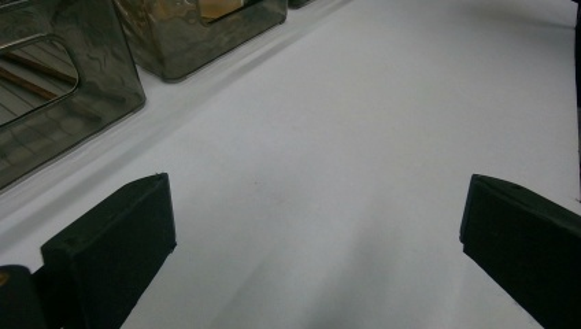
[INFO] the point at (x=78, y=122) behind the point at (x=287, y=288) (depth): 3 cm
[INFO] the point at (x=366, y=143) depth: 20 cm
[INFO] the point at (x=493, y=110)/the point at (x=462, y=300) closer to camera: the point at (x=462, y=300)
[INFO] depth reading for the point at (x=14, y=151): 14 cm
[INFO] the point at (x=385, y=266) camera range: 14 cm
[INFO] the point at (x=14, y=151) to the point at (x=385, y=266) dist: 19 cm
